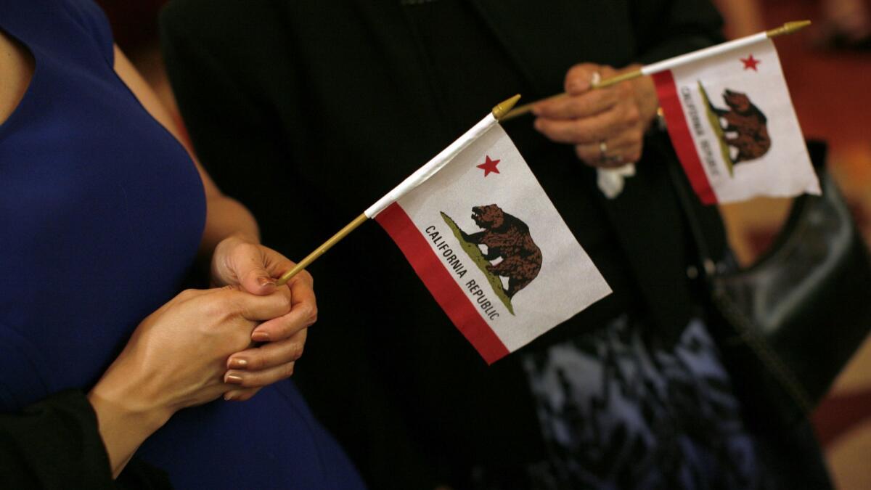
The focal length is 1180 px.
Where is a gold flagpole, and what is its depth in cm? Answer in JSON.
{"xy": [636, 72], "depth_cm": 84.1}
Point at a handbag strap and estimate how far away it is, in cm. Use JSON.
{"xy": [731, 307], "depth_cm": 101.7}
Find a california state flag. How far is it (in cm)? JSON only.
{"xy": [489, 243], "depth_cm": 76.2}
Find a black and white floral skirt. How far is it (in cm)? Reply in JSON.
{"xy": [639, 414], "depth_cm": 100.0}
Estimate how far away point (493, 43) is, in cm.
93.1
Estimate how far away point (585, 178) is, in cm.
96.3
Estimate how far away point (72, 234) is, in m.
0.709
